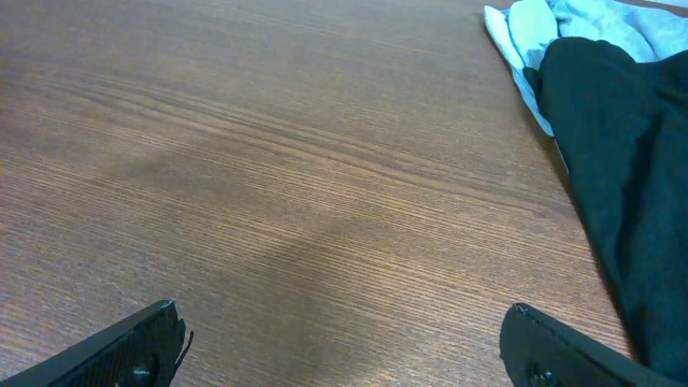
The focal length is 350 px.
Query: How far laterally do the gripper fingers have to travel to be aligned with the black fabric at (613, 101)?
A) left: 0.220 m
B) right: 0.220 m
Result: B)
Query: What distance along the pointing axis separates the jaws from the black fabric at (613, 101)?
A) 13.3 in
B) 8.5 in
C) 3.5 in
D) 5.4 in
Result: B)
